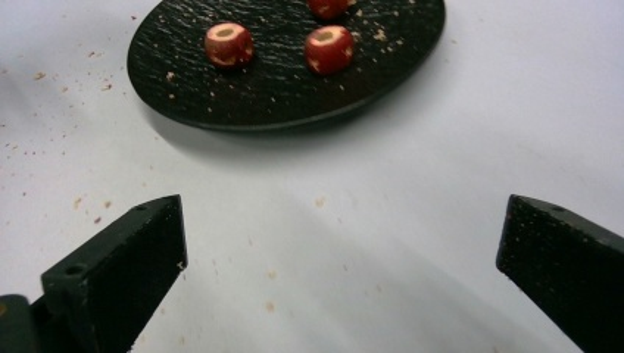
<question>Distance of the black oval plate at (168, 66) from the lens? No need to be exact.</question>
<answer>~208 mm</answer>
